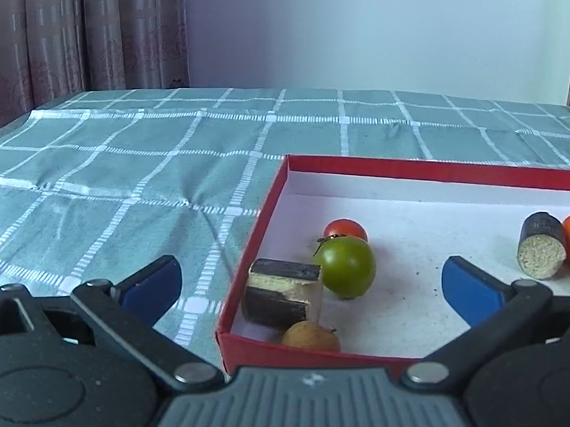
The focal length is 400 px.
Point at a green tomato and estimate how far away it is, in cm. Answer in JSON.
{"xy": [345, 259], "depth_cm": 20.9}
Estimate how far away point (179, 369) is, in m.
0.061
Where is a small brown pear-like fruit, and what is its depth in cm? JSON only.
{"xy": [304, 336], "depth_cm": 16.2}
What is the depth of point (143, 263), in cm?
23.5
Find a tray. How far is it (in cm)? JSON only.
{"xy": [422, 213], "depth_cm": 29.8}
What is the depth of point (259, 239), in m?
0.232
